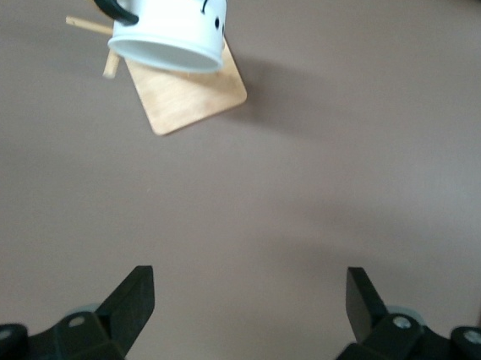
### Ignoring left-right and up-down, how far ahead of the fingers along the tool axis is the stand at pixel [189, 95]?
371 millimeters

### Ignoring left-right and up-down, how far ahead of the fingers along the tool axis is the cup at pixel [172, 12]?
91 millimeters

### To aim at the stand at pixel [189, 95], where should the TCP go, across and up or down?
119 millimeters left, 134 millimeters up

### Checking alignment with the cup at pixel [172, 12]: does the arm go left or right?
left

